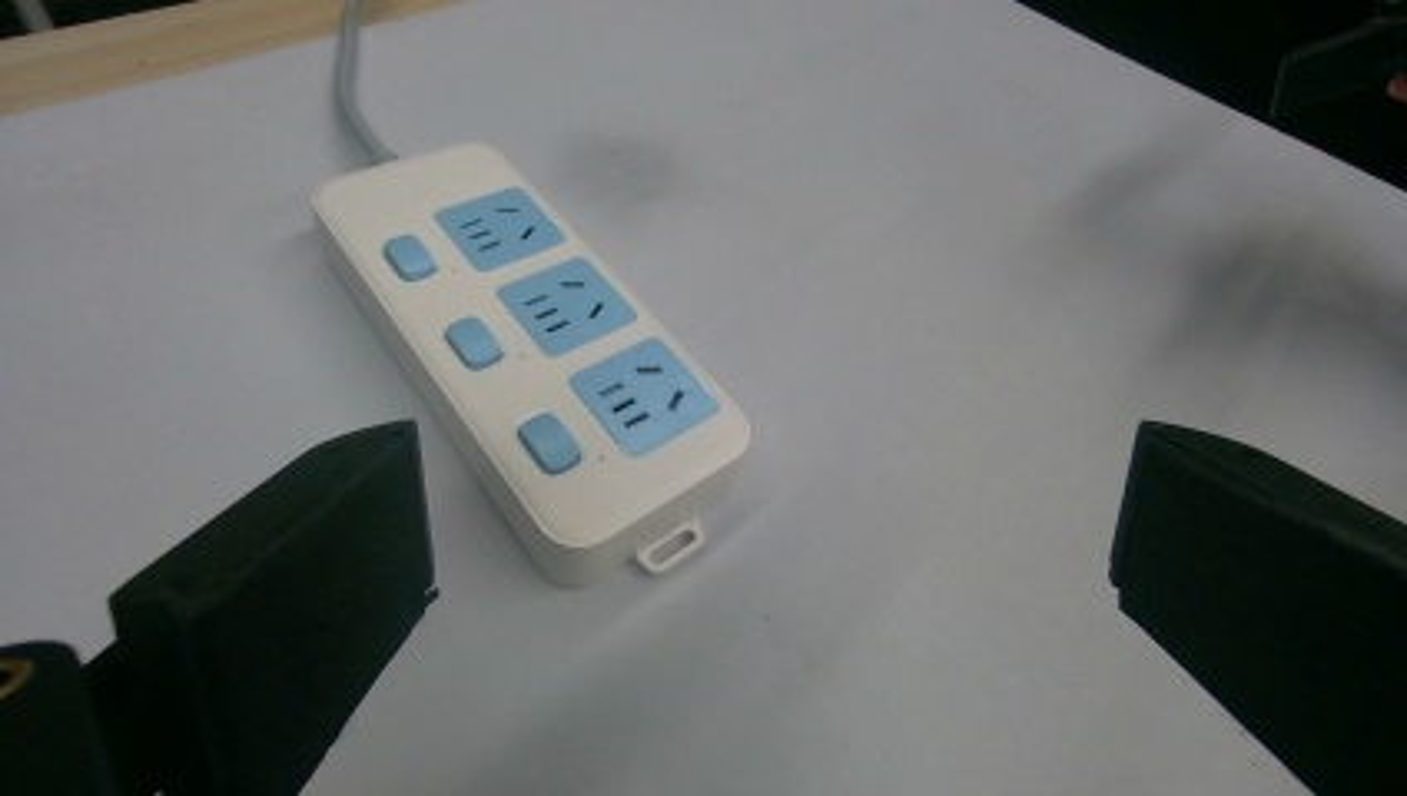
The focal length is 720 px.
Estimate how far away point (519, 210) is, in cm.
25.5
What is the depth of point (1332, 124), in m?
0.505
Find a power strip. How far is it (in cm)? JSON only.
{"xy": [592, 422], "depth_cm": 20.9}
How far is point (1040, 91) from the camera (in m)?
0.438
